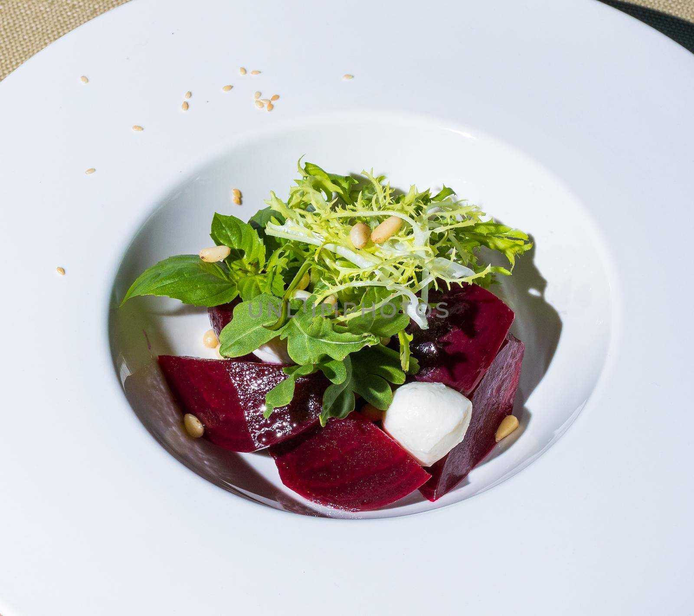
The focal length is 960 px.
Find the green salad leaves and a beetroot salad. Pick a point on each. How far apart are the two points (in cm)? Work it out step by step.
Green salad leaves: pixel (336, 280), depth ≈ 28.7 cm
Beetroot salad: pixel (350, 338), depth ≈ 27.4 cm
Offset across the image ≈ 1.8 cm
Depth offset = 28.7 − 27.4 = 1.3 cm
Distance = √(offset across the image² + depth offset²) = √(1.8² + 1.3²) = 2.2 cm
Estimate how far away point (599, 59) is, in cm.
33.2
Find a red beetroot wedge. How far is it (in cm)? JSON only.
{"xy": [482, 421], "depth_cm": 30.3}
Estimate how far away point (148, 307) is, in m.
0.320
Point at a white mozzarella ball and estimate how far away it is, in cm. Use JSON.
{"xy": [427, 419], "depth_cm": 28.4}
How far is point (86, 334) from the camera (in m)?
0.287
